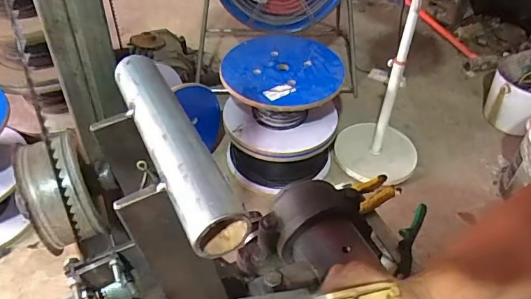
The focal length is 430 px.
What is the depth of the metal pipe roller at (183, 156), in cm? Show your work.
Edge pixels: (132, 55), (230, 252)
True span ≈ 14.3 cm
Span in pixels = √((230 - 132)² + (252 - 55)²) = 220 px
Distance from the camera = focal length · true span / span in pixels = 430 · 14.3 / 220 = 27.9 cm
